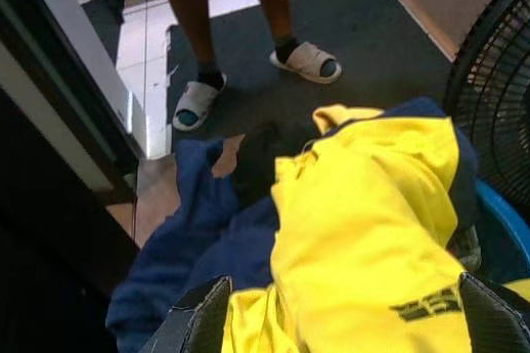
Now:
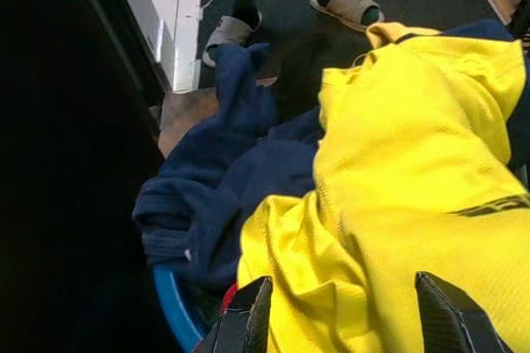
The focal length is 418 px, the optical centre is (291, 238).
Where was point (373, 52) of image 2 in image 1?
[316, 147]
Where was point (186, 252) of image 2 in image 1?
out of view
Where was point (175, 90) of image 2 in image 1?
[149, 156]
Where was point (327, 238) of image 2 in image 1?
[286, 342]
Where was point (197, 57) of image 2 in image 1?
[168, 122]
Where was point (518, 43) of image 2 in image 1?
[449, 119]
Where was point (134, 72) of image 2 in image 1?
[106, 145]
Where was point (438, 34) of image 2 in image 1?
[377, 116]
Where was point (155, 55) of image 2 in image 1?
[126, 127]
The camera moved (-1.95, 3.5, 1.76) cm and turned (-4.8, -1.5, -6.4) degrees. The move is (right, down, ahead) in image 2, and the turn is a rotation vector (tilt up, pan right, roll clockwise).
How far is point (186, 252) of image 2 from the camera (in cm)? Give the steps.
Match in image 1: out of view, so can't triangulate
Estimated depth ≈ 25.3 cm
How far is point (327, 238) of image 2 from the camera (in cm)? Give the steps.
Match in image 1: (286, 342)
Lens distortion: small
With the camera's turn undone = (286, 342) rotated by (4.8, 1.5, 6.4) degrees = (287, 305)
Parallax in y = 305 - 238 = 67 px
Pixels from centre = 305 - 238 = 67 px
Depth = (focal length · move down - pixels from centre · move ahead) / parallax = (418 · 3.5 - 67 · 1.76) / 67 = (1463 - 117.92) / 67 = 1345.08 / 67 = 20.1 cm
